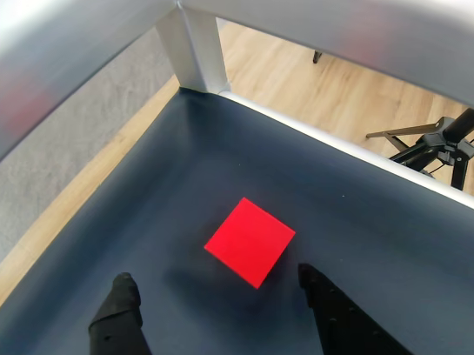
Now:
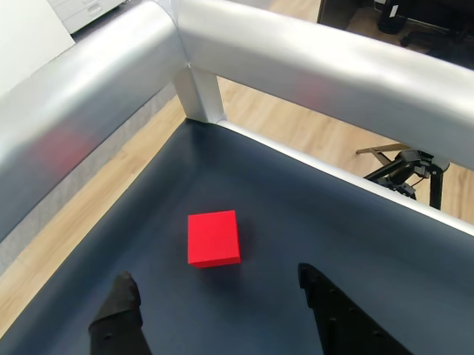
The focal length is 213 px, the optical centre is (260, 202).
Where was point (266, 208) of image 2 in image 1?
[281, 202]
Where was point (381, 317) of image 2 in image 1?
[429, 344]
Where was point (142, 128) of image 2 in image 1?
[140, 109]
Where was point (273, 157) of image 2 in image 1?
[289, 137]
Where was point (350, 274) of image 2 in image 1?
[389, 288]
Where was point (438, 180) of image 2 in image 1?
[462, 167]
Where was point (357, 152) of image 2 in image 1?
[367, 136]
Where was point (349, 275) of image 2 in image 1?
[387, 290]
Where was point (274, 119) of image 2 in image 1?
[279, 100]
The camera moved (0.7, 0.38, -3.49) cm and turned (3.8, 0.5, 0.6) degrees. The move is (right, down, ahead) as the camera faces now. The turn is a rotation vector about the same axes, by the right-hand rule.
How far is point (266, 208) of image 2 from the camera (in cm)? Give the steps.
In image 1: (281, 202)
Lens distortion: small
With the camera's turn undone = (281, 202) rotated by (-3.8, -0.5, -0.6) degrees = (279, 216)
Parallax in x = 279 - 266 = 13 px
Pixels from centre = 279 - 260 = 19 px
Depth = (focal length * move right - pixels from centre * move ahead) / parallax = (213 * 0.7 - 19 * (-3.49)) / 13 = (149.1 - (-66.31)) / 13 = 215.41 / 13 = 16.6 cm
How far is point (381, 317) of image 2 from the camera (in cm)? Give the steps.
In image 1: (429, 344)
Lens distortion: small
With the camera's turn undone = (429, 344) rotated by (-3.8, -0.5, -0.6) degrees = (436, 362)
Parallax in x = 436 - 381 = 55 px
Pixels from centre = 436 - 260 = 176 px
Depth = (focal length * move right - pixels from centre * move ahead) / parallax = (213 * 0.7 - 176 * (-3.49)) / 55 = (149.1 - (-614.24)) / 55 = 763.34 / 55 = 13.9 cm
